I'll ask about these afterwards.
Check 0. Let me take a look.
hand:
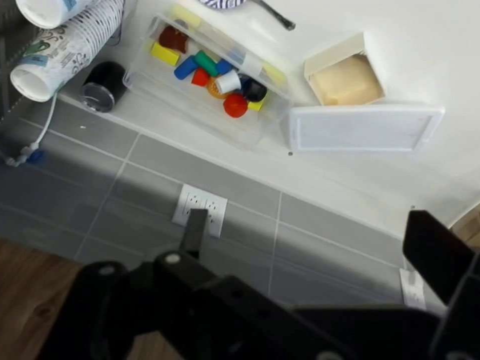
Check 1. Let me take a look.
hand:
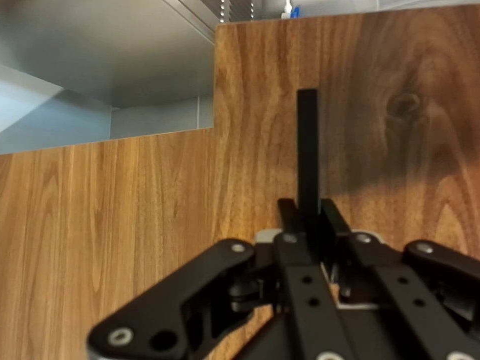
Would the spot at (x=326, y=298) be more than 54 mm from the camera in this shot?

Yes.

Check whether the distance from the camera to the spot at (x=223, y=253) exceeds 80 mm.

Yes.

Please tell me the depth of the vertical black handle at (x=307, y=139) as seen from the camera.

150 mm.

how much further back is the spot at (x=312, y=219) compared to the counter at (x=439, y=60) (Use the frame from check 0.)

235 mm.

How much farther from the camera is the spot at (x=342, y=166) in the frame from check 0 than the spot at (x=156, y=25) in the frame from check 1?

363 mm.

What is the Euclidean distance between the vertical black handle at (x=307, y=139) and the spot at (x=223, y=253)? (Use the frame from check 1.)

62 mm.

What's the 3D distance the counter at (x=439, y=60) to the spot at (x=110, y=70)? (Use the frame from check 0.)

622 mm.

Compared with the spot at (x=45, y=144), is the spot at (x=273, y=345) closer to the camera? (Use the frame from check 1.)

Yes.

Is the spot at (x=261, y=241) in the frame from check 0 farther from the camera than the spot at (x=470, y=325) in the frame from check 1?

Yes.

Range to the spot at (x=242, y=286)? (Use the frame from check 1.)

119 mm.

